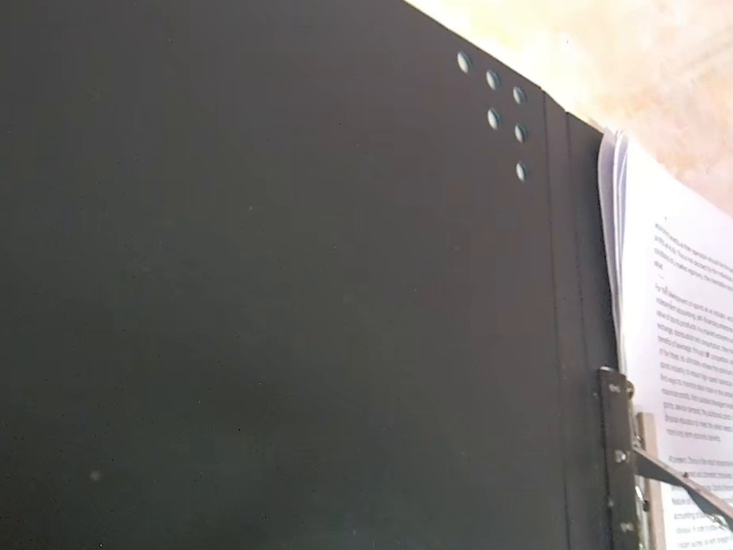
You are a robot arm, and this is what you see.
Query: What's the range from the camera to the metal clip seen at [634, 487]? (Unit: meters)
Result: 0.206m
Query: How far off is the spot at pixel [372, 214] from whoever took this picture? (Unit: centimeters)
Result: 15.9cm
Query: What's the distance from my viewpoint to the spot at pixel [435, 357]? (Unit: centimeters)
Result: 16.0cm
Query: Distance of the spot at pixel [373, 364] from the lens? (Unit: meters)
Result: 0.144m
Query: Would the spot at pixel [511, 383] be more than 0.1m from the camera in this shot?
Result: Yes
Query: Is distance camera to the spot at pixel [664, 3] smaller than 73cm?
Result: Yes
